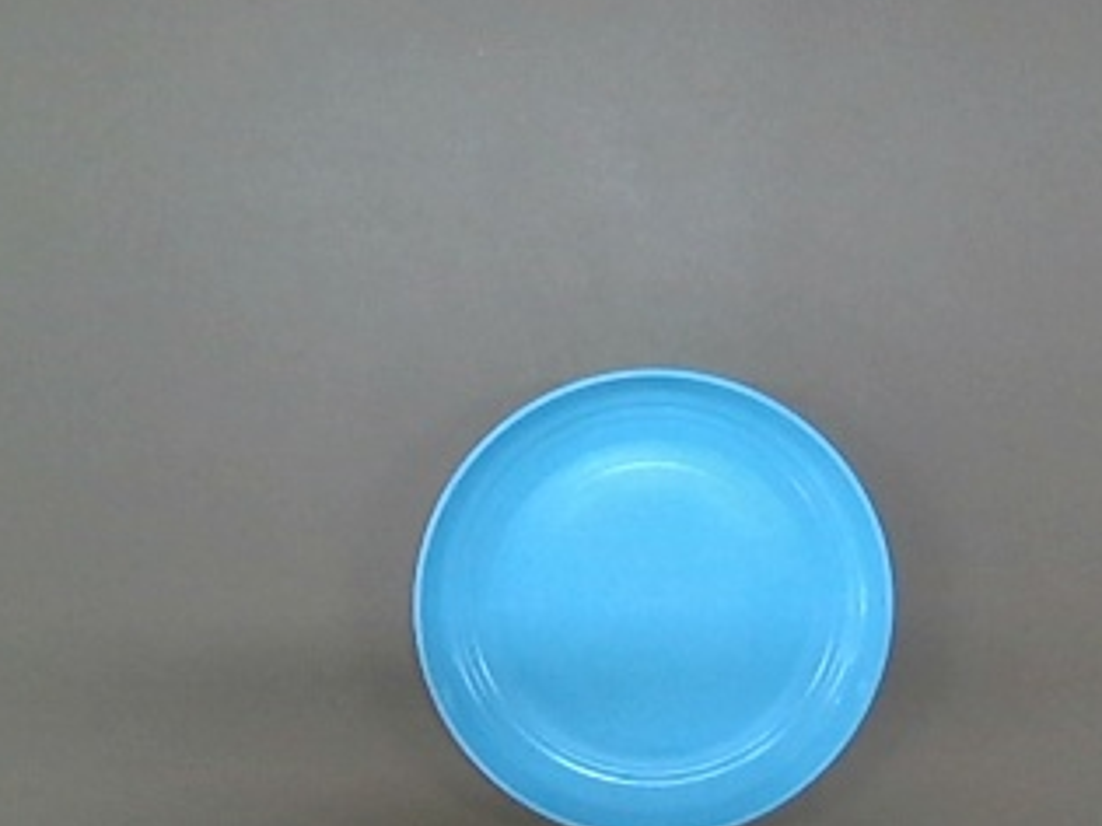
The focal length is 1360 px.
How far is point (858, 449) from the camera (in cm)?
58.5
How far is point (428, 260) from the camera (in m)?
0.569
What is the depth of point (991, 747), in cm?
59.9
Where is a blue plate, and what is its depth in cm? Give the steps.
Location: (652, 572)
Endpoints: (414, 605), (890, 605)
Size in the image = 890 - 414 = 476 px
Real size ~ 19.8 cm
Depth = focal length * real size / size in the image = 1360 * 19.8 / 476 = 56.6 cm
